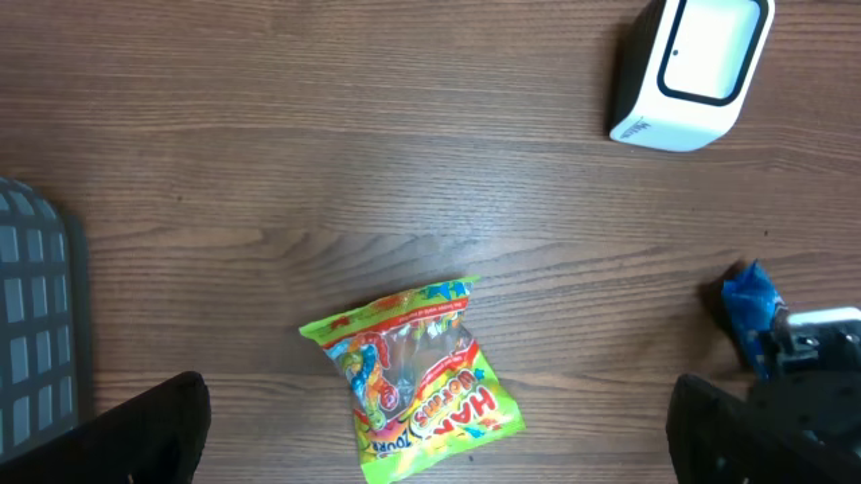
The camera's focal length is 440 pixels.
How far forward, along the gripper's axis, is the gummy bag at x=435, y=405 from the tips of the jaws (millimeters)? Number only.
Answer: 184
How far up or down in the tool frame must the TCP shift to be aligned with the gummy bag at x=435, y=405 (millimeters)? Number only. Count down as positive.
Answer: 196
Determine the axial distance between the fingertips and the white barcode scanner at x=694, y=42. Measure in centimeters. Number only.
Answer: 30.4
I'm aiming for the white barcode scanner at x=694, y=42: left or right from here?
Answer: right
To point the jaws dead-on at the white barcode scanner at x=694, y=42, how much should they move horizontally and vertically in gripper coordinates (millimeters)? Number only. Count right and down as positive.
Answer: 205, -65
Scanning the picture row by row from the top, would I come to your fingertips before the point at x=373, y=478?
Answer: yes
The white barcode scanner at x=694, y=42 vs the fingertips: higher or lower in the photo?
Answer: higher
